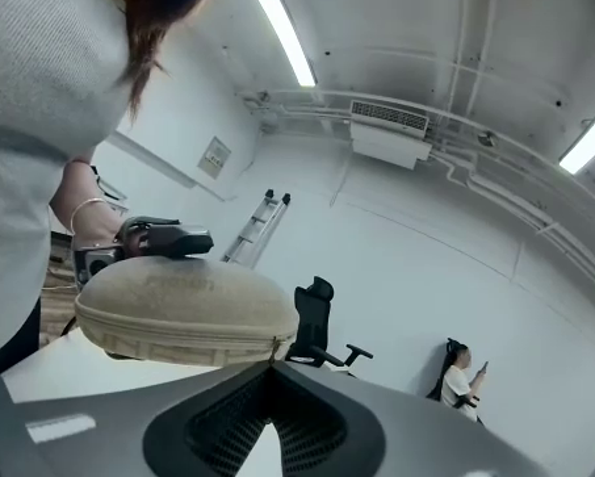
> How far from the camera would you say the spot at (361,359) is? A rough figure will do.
~2.0 m
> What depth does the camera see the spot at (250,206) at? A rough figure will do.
~3.1 m
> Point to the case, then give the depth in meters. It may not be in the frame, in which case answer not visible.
(185,309), 0.1 m
